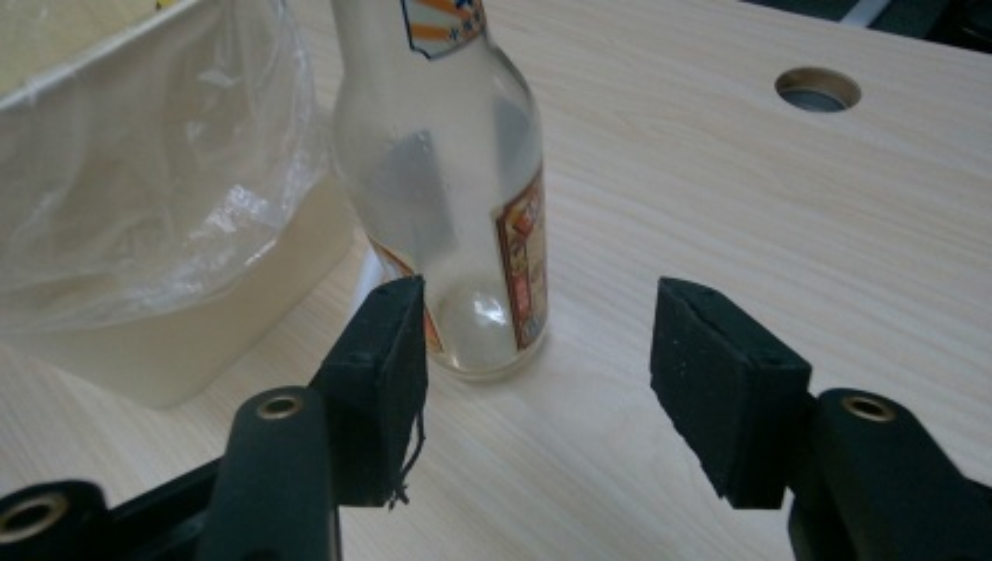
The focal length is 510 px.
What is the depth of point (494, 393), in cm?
22.7
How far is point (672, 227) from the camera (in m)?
0.27
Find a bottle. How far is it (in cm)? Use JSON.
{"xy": [452, 199], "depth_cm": 13.8}
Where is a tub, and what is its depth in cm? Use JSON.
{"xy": [176, 326], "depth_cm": 21.1}
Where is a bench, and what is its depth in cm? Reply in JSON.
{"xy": [747, 211], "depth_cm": 27.3}
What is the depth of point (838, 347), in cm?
22.3
